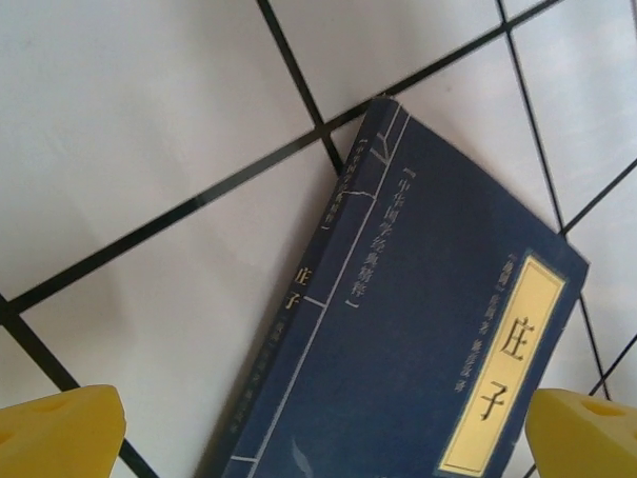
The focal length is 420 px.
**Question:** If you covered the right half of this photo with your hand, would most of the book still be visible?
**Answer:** no

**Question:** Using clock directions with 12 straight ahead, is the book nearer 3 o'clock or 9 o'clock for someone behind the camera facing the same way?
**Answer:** 3 o'clock

